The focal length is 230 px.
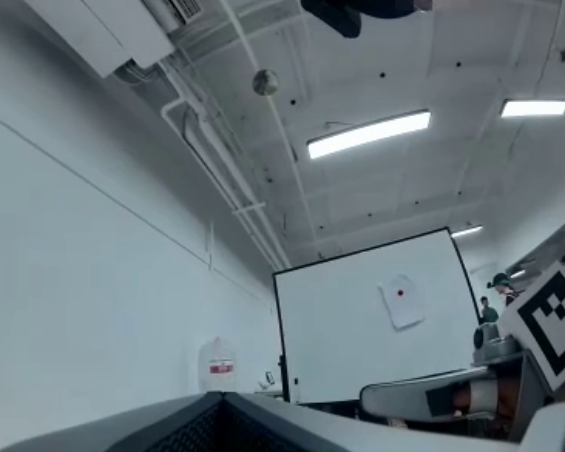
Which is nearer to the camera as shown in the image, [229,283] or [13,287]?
[13,287]

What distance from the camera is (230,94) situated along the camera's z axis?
2193 millimetres

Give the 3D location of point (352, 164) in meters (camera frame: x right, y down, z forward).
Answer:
(0.992, -0.876, 3.440)

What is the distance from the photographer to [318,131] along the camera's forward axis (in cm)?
281.5

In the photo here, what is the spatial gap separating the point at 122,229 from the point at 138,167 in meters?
0.561

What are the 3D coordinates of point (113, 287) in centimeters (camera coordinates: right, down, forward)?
(-84.4, 28.2, 94.0)

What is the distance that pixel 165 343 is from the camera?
1179 mm

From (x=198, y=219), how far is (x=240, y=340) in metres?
1.351

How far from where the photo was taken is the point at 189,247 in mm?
1829

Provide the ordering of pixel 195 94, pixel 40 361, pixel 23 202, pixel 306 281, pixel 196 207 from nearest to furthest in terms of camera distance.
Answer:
pixel 40 361, pixel 23 202, pixel 306 281, pixel 195 94, pixel 196 207

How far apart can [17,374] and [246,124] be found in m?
2.708

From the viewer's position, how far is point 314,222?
444.6 cm

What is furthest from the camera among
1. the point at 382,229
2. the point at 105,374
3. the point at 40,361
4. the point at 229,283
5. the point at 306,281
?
the point at 382,229

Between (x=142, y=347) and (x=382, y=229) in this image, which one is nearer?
(x=142, y=347)

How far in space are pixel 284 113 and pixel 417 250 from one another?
75.32 inches

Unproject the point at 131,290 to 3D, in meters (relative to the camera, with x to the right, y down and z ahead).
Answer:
(-0.816, 0.331, 1.060)

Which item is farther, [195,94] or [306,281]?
[195,94]

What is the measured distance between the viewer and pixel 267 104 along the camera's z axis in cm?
238.7

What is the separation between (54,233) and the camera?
0.707m

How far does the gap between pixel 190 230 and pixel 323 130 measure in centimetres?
190.8

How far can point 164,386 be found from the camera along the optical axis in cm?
102.3

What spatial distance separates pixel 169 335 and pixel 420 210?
4.959m

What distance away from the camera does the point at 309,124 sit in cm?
270.1
